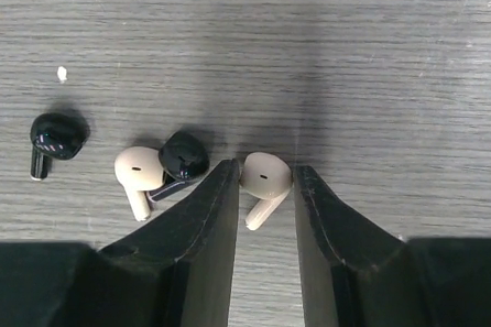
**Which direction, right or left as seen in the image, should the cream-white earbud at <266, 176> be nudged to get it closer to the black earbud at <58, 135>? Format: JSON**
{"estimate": "left"}

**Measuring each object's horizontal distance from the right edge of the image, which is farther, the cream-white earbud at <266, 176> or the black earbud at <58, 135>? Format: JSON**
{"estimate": "the black earbud"}

